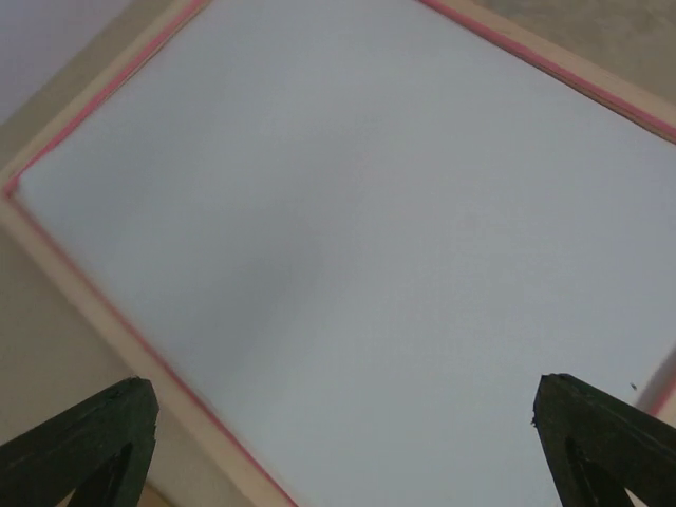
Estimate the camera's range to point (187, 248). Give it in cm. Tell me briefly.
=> About 28.6 cm from the camera.
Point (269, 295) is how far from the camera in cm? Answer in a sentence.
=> Its depth is about 26.8 cm.
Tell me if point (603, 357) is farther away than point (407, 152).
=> No.
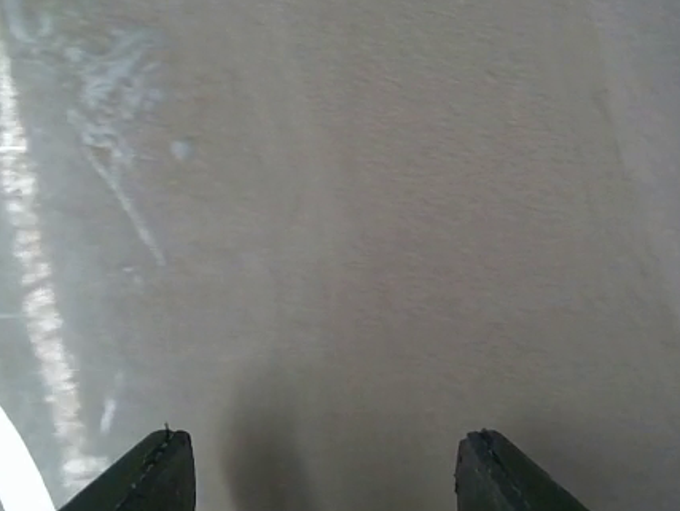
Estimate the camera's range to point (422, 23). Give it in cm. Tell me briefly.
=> About 10.9 cm from the camera.
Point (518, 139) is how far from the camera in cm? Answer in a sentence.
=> Its depth is about 10.8 cm.
